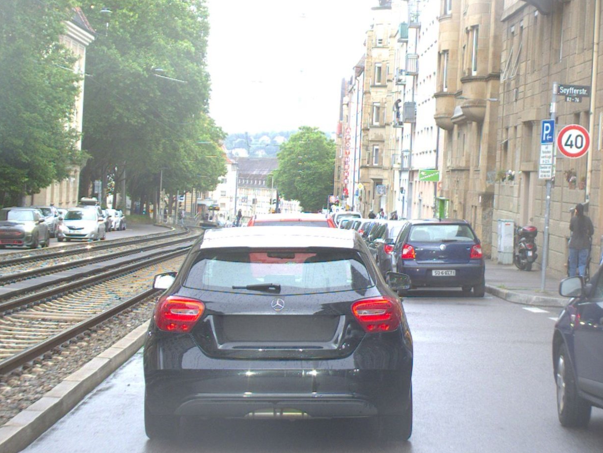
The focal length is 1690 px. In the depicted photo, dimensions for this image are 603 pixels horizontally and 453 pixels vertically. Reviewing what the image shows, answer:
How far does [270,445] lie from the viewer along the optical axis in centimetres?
1055

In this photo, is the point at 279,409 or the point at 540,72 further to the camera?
the point at 540,72

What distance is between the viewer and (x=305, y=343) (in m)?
10.4

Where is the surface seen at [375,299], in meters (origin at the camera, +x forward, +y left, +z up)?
(10.42, -0.45, -0.44)

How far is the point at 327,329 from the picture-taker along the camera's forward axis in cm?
1041

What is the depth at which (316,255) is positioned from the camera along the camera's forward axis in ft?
34.8

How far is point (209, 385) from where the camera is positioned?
34.2ft

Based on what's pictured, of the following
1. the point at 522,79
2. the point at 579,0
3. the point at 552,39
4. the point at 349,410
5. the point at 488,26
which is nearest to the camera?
the point at 349,410

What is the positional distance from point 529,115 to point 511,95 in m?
3.58

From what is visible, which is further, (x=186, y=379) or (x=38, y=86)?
(x=38, y=86)

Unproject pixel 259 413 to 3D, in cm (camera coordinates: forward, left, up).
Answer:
(1033, 26, -114)

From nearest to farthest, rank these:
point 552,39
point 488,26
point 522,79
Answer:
point 552,39 < point 522,79 < point 488,26

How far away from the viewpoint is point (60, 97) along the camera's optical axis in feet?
251

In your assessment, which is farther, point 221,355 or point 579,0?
point 579,0

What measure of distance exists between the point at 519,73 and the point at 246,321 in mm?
45161

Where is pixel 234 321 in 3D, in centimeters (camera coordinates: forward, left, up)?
(1049, 41, -59)

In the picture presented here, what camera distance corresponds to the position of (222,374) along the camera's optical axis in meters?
10.4

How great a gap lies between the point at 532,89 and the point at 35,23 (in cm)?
3064

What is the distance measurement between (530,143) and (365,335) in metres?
42.8

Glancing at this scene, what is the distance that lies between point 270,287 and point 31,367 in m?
5.90

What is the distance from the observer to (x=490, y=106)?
60843mm

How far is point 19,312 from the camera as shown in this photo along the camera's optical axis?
916 inches

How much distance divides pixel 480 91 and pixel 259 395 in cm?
5225
